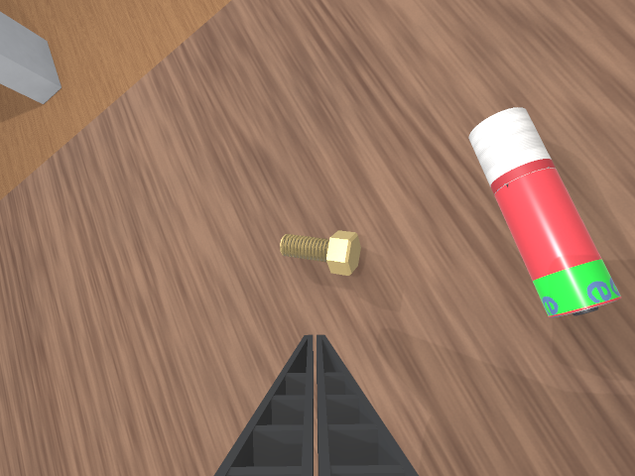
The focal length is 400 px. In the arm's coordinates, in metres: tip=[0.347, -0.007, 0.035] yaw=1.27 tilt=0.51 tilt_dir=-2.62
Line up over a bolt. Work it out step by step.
Bolt: at (331, 251)
Where the gripper would land: (362, 340)
Offset right in the picture ≈ -0.007 m
Offset up in the picture ≈ 0.035 m
Picture right, in the arm's axes = (cos(yaw), sin(yaw)) = (cos(1.27), sin(1.27)) = (0.296, 0.955)
Picture up, in the arm's axes = (-sin(yaw), cos(yaw)) = (-0.955, 0.296)
Move = offset right × picture right + offset up × picture up = -0.007 × (0.296, 0.955) + 0.035 × (-0.955, 0.296) = (-0.035, 0.004) m
Goal = tip + move = (0.347, -0.007) + (-0.035, 0.004) = (0.312, -0.003) m
Distance to move = √((-0.035)² + 0.004²) = 0.035 m
Lined up before the move (within 0.02 m)? 0.035 ≥ 0.02, so no
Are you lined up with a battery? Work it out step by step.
Battery: at (542, 215)
Where the gripper would land: (362, 340)
Offset right in the picture ≈ 0.067 m
Offset up in the picture ≈ 0.041 m
Picture right, in the arm's axes = (cos(yaw), sin(yaw)) = (cos(1.27), sin(1.27)) = (0.296, 0.955)
Picture up, in the arm's axes = (-sin(yaw), cos(yaw)) = (-0.955, 0.296)
Move = offset right × picture right + offset up × picture up = 0.067 × (0.296, 0.955) + 0.041 × (-0.955, 0.296) = (-0.019, 0.076) m
Goal = tip + move = (0.347, -0.007) + (-0.019, 0.076) = (0.328, 0.069) m
Distance to move = √((-0.019)² + 0.076²) = 0.078 m
Lined up (within 0.02 m)? 0.078 ≥ 0.02, so no
